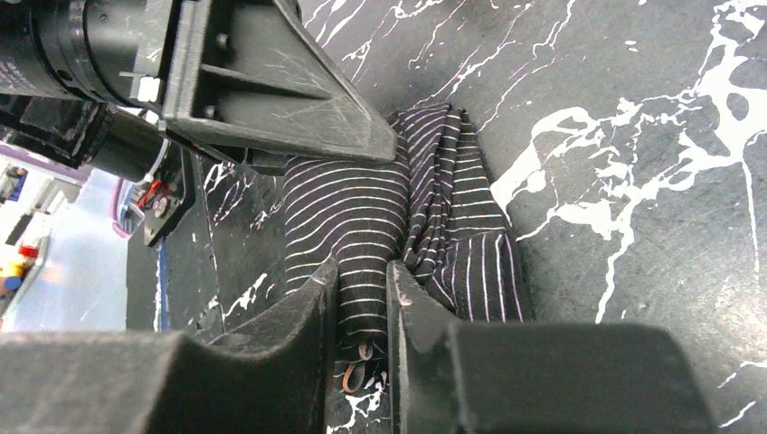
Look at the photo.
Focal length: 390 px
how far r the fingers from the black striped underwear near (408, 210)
30 mm
